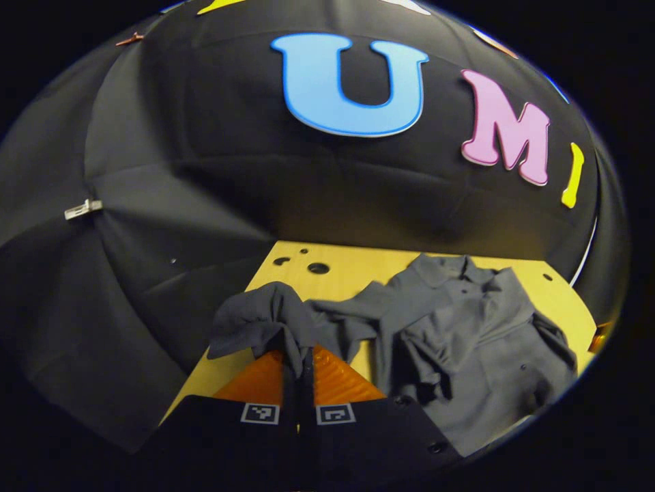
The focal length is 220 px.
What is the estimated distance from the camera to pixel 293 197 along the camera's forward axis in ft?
1.72

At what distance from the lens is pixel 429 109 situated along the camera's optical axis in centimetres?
34.6

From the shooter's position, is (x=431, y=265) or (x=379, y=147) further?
(x=431, y=265)

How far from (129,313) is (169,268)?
18.8 cm

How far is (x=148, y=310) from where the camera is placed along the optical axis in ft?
1.36

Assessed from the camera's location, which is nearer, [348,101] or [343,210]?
[348,101]

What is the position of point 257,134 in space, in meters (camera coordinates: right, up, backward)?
(-0.143, 0.276, -0.400)

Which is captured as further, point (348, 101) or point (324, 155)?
point (324, 155)

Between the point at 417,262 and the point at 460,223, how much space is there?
17.9 centimetres

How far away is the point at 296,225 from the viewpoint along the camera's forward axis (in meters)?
0.59

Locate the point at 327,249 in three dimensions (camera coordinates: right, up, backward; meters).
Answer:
(0.000, -0.012, -0.606)

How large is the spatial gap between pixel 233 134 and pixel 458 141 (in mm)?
509

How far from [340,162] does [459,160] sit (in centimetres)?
28.7

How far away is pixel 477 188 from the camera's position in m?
0.45

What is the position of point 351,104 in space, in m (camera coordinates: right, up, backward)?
(0.060, 0.321, -0.353)

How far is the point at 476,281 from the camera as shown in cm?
46.9

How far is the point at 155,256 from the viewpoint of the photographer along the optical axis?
0.44 metres

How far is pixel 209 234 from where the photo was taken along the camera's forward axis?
528 mm

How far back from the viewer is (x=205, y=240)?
0.53 meters

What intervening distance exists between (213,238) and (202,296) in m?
0.20

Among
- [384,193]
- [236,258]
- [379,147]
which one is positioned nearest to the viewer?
[379,147]

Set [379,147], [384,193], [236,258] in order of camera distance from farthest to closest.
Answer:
[236,258], [384,193], [379,147]

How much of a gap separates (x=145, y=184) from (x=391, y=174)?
597mm
